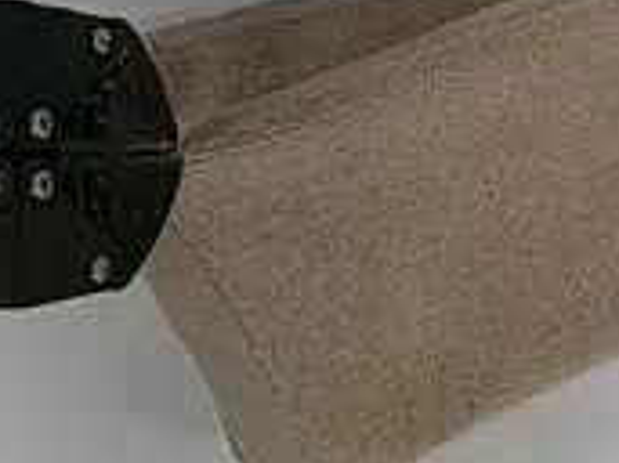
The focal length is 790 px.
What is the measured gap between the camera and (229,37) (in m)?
0.29

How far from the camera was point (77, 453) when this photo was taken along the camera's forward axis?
0.973ft

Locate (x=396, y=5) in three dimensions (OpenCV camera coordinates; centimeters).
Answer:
(3.4, -8.8, 29.9)

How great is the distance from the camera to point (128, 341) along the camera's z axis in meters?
0.30

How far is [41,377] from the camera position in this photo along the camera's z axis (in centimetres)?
29.4

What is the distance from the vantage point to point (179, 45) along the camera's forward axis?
0.946 ft

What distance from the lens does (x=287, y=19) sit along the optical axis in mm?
294

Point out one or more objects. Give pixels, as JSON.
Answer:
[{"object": "towel", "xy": [602, 189]}]

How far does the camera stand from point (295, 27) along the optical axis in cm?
29.4

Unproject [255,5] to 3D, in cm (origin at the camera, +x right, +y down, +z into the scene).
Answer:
(-2.0, -8.5, 29.7)

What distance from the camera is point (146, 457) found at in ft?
0.98
